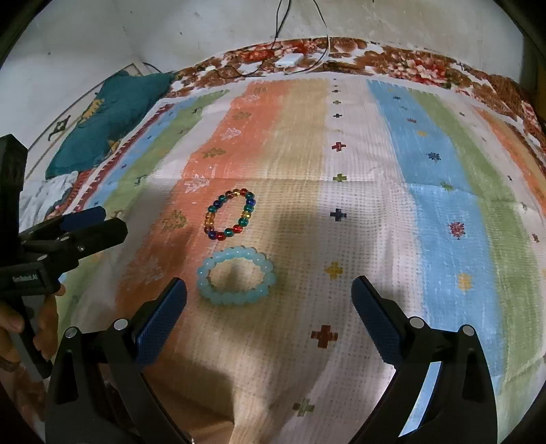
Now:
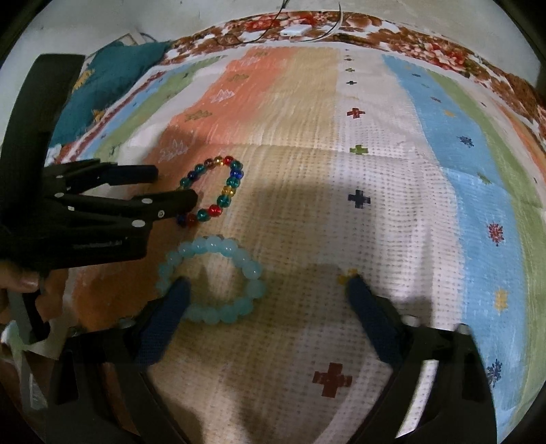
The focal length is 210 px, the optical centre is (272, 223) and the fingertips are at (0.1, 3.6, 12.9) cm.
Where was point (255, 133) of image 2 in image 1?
[261, 169]
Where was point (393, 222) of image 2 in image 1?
[364, 228]
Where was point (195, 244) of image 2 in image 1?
[224, 252]
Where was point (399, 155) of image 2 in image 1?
[370, 178]
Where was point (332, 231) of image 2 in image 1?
[319, 237]
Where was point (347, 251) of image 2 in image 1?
[330, 250]
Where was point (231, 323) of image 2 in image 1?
[254, 303]
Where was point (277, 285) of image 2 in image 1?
[283, 275]
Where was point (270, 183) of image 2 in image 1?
[275, 208]
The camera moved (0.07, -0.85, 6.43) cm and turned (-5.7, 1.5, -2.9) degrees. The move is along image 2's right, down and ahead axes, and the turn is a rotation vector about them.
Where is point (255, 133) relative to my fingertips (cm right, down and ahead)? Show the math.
In image 1: (261, 169)
Lens distortion: too large to triangulate
Depth by eye: about 19.6 cm
Right of the camera: about -1.7 cm
Down from the camera: about -9.0 cm
From the fingertips = (right, down, depth) - fingertips = (-1.7, -9.0, 19.6) - (0.1, 3.6, 12.9) = (-1.8, -12.6, 6.7) cm
Between the fingers? no
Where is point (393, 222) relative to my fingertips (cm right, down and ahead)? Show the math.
In image 1: (364, 228)
Lens distortion: too large to triangulate
Depth by eye: about 12.5 cm
Right of the camera: about 8.2 cm
Down from the camera: about -0.1 cm
From the fingertips = (right, down, depth) - fingertips = (8.2, -0.1, 12.5) - (0.1, 3.6, 12.9) = (8.1, -3.7, -0.4) cm
Between the fingers? no
